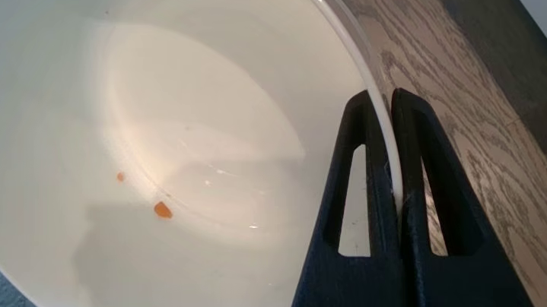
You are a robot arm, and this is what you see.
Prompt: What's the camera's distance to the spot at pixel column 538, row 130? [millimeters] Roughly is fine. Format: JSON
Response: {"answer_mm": 644}

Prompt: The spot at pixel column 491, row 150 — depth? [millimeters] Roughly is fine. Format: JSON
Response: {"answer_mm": 651}

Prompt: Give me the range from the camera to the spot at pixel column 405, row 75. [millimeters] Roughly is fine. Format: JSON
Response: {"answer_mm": 686}

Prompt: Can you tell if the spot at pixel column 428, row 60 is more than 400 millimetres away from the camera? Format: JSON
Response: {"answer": true}

